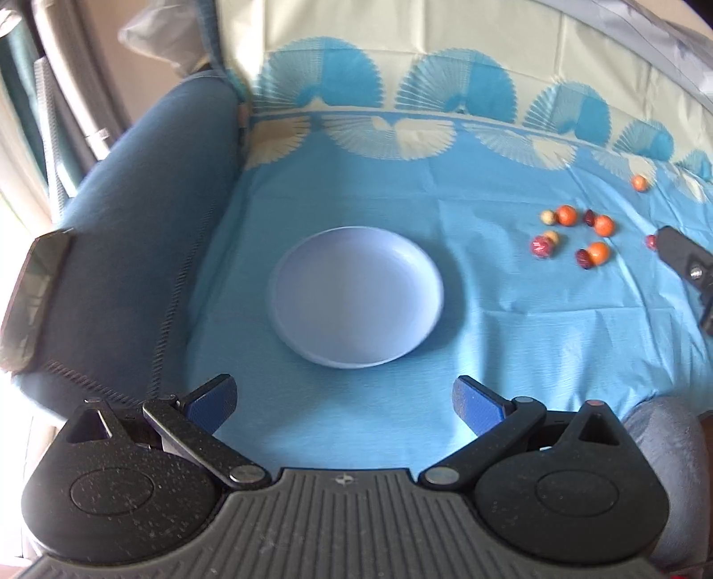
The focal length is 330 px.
**is the pale blue plate thinner than 9 cm across
(Y/N)**
N

**depth of the dark blue armrest**
29.5 cm

